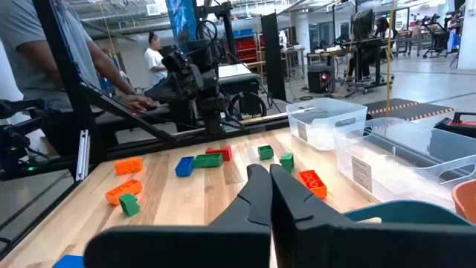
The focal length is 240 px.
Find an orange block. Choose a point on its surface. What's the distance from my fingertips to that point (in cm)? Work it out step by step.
Where the fingertips would meet: at (266, 178), depth ≈ 10.9 cm
Orange block: at (126, 166), depth ≈ 61.9 cm
Forward = object depth − fingertip depth = 61.9 − 10.9 = 51.0 cm
Right of the fingertips ≈ -30.7 cm
Down from the fingertips ≈ 5.8 cm
Distance = √(forward² + right² + down²) = √(51.0² + (-30.7)² + 5.8²) = 59.8 cm
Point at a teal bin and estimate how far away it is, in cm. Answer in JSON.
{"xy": [404, 211], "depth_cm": 24.4}
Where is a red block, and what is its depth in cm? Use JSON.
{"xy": [225, 151], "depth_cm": 60.2}
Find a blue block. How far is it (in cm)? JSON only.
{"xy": [184, 168], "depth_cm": 54.6}
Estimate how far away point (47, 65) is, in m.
0.890
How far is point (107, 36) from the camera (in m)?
4.355
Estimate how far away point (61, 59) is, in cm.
63.3
